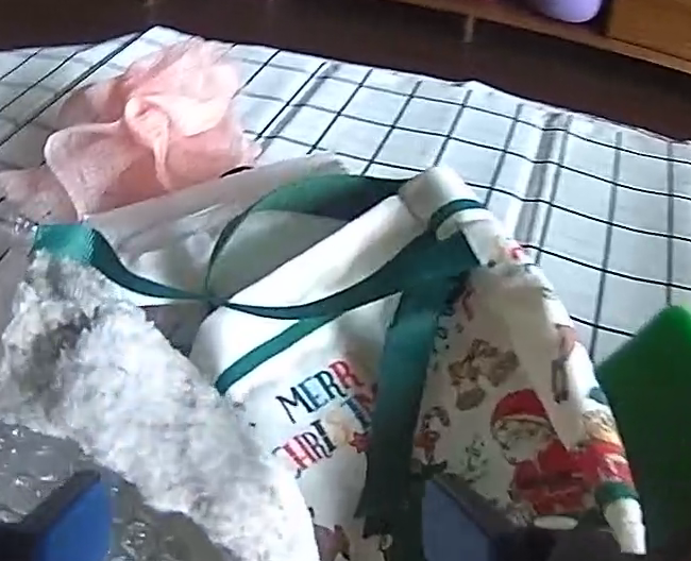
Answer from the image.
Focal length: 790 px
Measured from the camera, point (264, 384) is 10.9 inches away.
Relative to the camera, point (270, 485) sits at a depth of 7.1 inches.
Judging by eye, point (228, 470) is 6.8 inches from the camera.
Point (368, 357) appears at a camera distance of 11.4 inches.
The depth of point (285, 78) is 22.3 inches.
The distance between the lens and point (610, 453) is 8.6 inches.
